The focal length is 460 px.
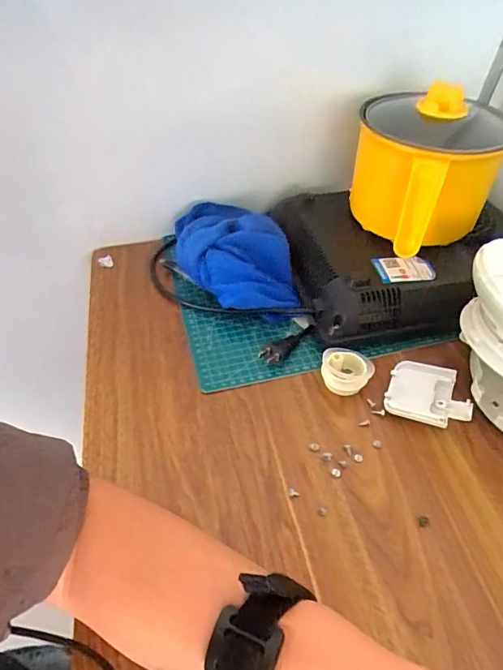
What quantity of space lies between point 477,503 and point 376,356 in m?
0.177

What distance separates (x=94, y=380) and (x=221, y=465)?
0.574 ft

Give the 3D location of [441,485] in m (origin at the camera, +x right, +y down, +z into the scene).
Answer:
(0.167, 0.132, 0.407)

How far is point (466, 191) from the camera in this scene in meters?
0.494

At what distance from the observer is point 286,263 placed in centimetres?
59.1

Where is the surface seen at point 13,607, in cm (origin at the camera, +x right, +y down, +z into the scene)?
(-12.8, 14.7, 25.0)

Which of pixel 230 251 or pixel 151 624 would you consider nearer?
pixel 151 624

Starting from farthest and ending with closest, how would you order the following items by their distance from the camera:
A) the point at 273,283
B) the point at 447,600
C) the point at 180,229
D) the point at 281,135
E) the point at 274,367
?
the point at 281,135
the point at 180,229
the point at 273,283
the point at 274,367
the point at 447,600

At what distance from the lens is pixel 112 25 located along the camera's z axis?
0.633 metres

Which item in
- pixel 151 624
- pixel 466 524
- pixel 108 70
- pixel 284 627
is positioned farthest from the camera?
pixel 108 70

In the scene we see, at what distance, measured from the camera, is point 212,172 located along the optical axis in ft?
3.532

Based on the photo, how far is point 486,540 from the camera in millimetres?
374

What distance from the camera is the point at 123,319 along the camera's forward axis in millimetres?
581

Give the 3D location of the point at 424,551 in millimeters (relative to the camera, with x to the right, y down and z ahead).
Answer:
(137, 171, 366)

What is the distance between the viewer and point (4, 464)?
10.50 inches

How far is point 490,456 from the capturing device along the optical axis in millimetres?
428

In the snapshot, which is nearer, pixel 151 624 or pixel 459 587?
pixel 151 624

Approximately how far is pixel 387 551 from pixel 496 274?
30.6cm

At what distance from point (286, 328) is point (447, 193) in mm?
224

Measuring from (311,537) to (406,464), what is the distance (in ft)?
0.369

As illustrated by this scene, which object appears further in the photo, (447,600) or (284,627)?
(447,600)

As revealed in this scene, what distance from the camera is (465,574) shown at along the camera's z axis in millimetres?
354

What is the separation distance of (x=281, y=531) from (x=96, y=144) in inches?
33.05
